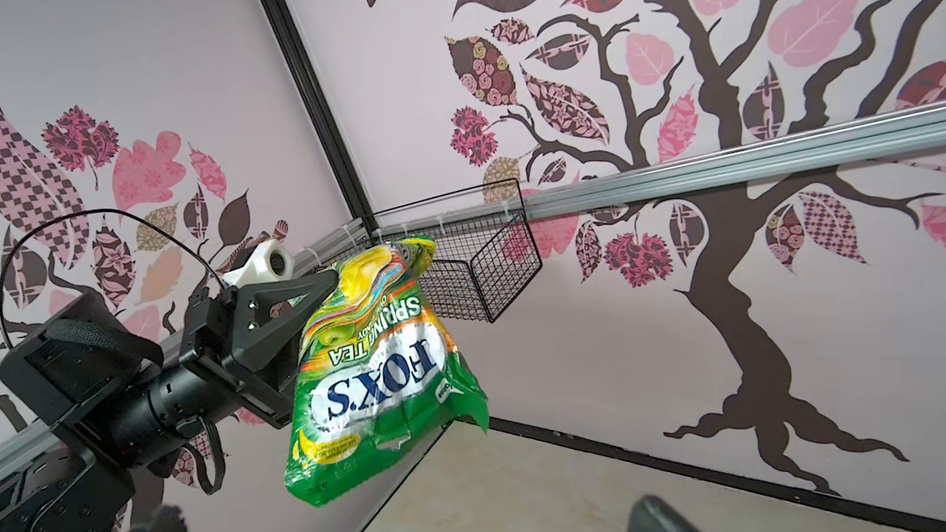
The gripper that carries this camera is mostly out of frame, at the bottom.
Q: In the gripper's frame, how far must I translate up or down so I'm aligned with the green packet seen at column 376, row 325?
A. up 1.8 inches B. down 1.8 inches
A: B. down 1.8 inches
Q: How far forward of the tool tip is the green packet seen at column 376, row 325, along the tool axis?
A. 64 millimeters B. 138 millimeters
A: B. 138 millimeters
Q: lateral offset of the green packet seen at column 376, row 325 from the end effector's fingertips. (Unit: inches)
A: left 0.5 inches
